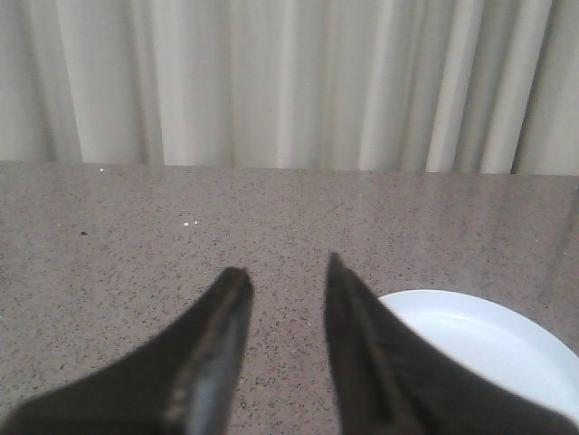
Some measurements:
1. Judging by depth only, is the surface at (298,296) nearer to the viewer than the surface at (519,195)? Return a boolean.
true
2. Judging by depth only, is the surface at (144,194) nearer to the viewer than the surface at (232,413)? Return a boolean.
false
3. Judging by depth only, is the surface at (343,305) nearer to the viewer than the surface at (559,279)? Return a boolean.
true
4. The surface at (277,25) is how far from the camera? I need it in inches. Just the number.
24.2
